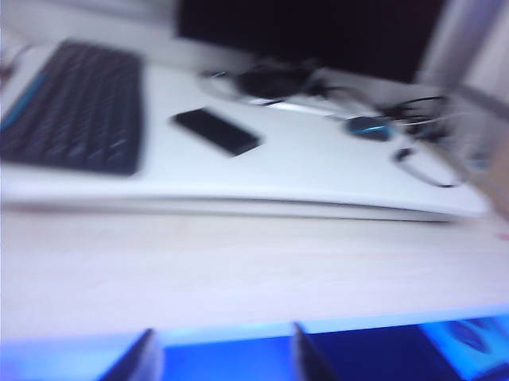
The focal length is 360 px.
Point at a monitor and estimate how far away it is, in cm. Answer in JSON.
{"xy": [370, 37], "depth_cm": 74.5}
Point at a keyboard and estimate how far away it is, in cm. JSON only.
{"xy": [75, 119], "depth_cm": 42.6}
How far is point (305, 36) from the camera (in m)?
0.709
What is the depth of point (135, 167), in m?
0.400
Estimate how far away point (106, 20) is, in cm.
68.9
